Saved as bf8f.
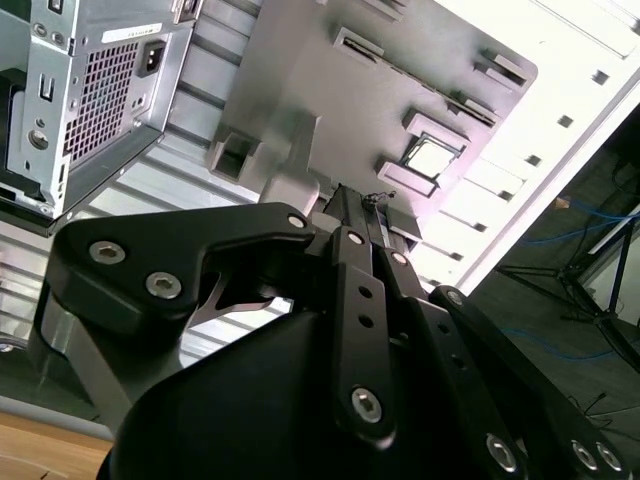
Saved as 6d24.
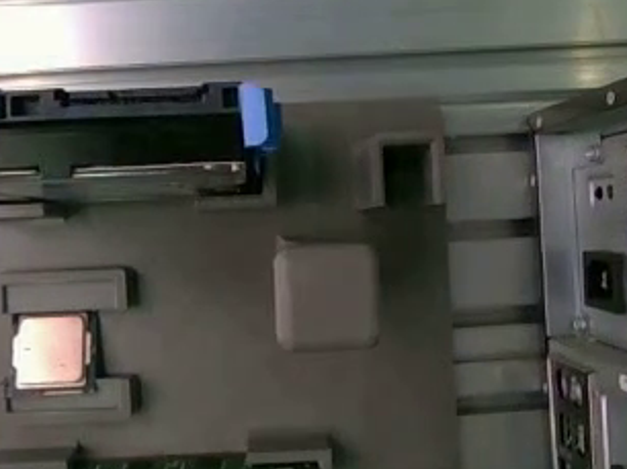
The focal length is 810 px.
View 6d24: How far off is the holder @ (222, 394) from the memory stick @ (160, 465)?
0.040 m

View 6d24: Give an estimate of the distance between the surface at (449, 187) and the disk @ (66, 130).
0.209 m

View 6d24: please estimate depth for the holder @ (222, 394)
0.361 m

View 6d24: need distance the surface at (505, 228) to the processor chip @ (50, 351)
0.211 m

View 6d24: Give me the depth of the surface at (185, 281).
0.358 m

